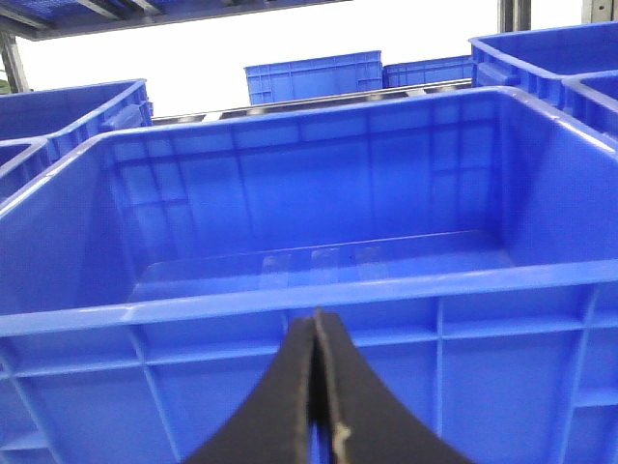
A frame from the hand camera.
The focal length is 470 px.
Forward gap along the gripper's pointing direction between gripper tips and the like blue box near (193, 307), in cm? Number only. 8.9
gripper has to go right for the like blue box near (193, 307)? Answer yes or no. No
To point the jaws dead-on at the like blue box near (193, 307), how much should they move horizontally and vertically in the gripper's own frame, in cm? left by 5.4, down by 4.1
